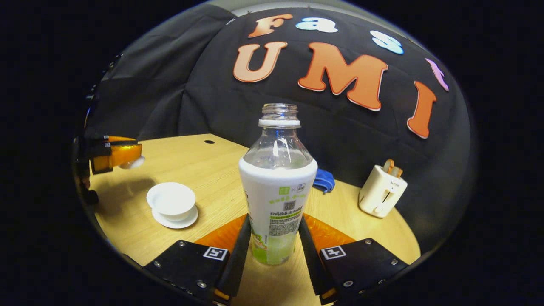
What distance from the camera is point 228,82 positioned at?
632 millimetres

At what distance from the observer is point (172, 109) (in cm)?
70.4

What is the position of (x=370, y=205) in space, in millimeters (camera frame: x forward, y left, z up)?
(330, -319, -179)

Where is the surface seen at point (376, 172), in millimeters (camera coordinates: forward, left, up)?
(375, -365, -65)

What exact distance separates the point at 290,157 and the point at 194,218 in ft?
0.751

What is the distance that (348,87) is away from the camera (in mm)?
411

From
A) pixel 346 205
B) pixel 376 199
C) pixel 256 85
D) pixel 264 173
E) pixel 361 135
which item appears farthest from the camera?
pixel 256 85

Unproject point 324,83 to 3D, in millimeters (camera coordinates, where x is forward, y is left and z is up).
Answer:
(449, -212, 337)

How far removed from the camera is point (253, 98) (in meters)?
0.603

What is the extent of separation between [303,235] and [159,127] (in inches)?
40.20

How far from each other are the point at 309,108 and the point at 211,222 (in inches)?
21.57

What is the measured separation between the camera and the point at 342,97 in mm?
438

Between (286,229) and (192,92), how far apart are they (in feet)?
3.475

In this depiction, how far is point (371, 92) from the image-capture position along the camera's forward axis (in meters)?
0.371

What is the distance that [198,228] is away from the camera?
191 mm

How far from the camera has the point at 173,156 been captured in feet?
1.388

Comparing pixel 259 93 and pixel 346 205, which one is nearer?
pixel 346 205

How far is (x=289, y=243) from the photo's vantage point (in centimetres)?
11.5

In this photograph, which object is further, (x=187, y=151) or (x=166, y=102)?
(x=166, y=102)

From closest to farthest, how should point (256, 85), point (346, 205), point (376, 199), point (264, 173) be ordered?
point (264, 173) → point (376, 199) → point (346, 205) → point (256, 85)

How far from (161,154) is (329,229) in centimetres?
58.3

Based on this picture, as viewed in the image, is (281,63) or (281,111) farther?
(281,63)

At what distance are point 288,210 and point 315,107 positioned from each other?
51.9cm
